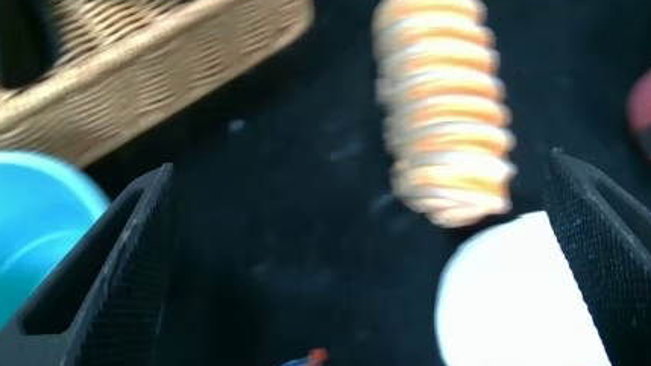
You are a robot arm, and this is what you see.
Operator: Would you say the spot at pixel [191, 175] lies more than 130 millimetres from where the camera is?
[1] Yes
[2] No
Robot: 1
Operator: Distance of the spot at pixel [75, 231] from camera < 400 millimetres?
[1] Yes
[2] No
Robot: 1
Operator: Report the depth value at the spot at pixel [480, 296].
[1] 643 millimetres
[2] 396 millimetres
[3] 244 millimetres
Robot: 3
Operator: how far is it the spot at pixel [79, 108] to the spot at pixel [480, 296]
[1] 208 millimetres
[2] 140 millimetres
[3] 457 millimetres
[4] 308 millimetres
Robot: 1
Operator: Find the distance between the spot at pixel [79, 108] and the camera.
[1] 389 millimetres
[2] 214 millimetres
Robot: 2
Operator: Depth to the spot at pixel [556, 116], please.
[1] 295 millimetres
[2] 180 millimetres
[3] 483 millimetres
[4] 790 millimetres
Robot: 1
Operator: Estimate the distance between the camera and the spot at pixel [395, 47].
[1] 391 millimetres
[2] 261 millimetres
Robot: 2
Operator: Is the spot at pixel [79, 181] at less than 300 millimetres from the camera?
[1] Yes
[2] No
Robot: 1
